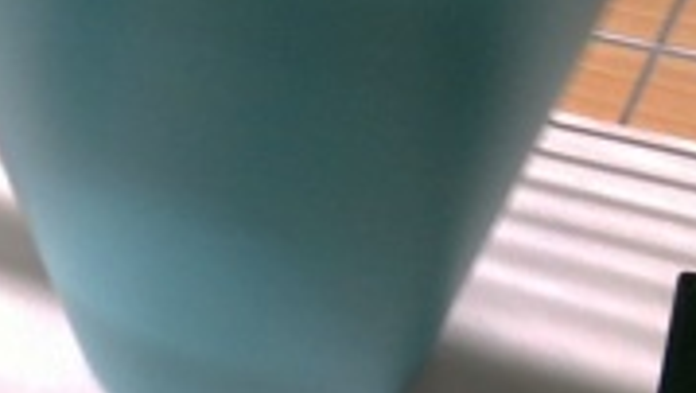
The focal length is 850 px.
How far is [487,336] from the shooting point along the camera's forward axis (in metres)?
0.16

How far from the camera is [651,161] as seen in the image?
20.3cm

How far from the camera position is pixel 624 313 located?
6.61 inches

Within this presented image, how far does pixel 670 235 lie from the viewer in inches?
7.28

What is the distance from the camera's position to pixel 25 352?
14.5 centimetres

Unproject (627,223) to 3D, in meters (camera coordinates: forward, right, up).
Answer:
(0.186, 0.056, -0.006)

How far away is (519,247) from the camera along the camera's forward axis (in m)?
0.18

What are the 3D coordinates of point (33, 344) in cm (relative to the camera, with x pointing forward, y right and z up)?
(14.6, -5.7, -2.7)

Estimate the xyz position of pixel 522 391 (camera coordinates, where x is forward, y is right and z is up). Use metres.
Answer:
(0.152, 0.029, -0.034)

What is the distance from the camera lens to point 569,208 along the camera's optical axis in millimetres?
187

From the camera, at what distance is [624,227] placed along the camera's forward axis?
0.18 m

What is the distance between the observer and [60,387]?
0.461 ft
